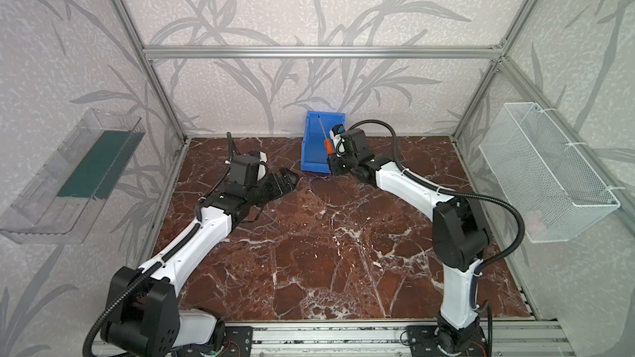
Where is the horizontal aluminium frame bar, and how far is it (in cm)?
(148, 52), 95.5 cm
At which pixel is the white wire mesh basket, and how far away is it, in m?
(563, 203), 0.623 m
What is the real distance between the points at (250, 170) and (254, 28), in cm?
52.3
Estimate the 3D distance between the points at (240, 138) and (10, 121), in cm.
74.6
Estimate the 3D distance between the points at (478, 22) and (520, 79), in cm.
22.0
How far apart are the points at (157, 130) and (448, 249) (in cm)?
104.4
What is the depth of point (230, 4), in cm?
87.0
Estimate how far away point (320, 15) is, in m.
0.896
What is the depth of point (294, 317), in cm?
79.3
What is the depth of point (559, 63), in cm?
78.1
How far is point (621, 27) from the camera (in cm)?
62.9
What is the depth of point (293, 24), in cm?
91.4
